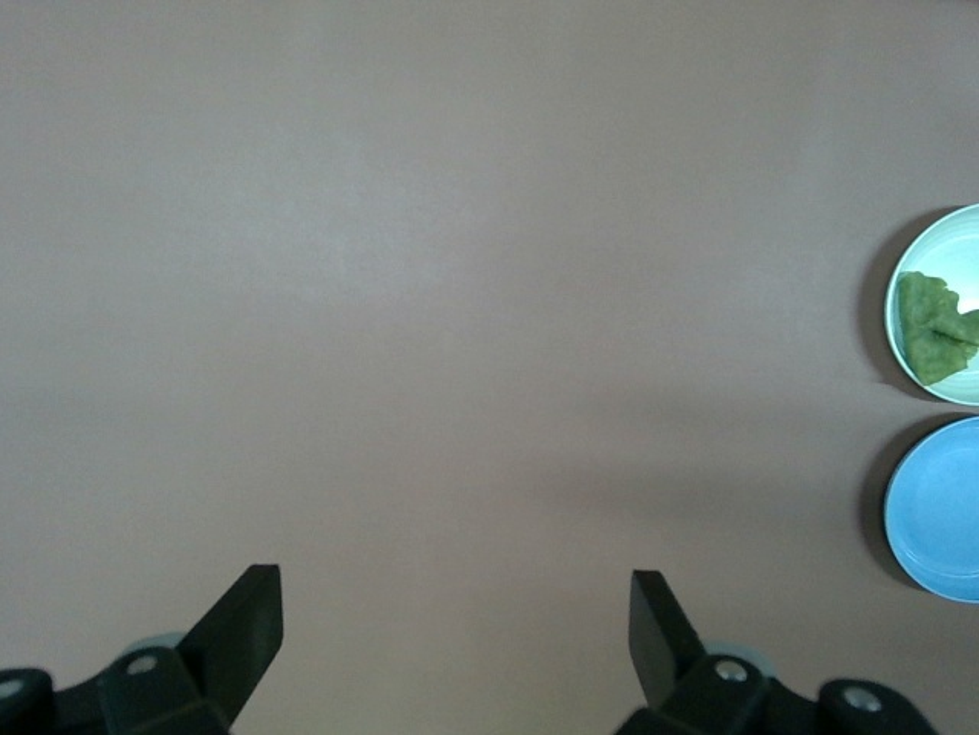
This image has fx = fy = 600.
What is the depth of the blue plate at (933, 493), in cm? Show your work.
True size ≈ 16.5 cm
Edge pixels: (931, 435), (931, 590)
Apparent size = 590 - 435 = 155 px
Depth = focal length · true size / apparent size = 600 · 16.5 / 155 = 63.9 cm
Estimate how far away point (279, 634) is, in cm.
15.0
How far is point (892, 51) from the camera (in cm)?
57.7
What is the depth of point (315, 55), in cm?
58.9
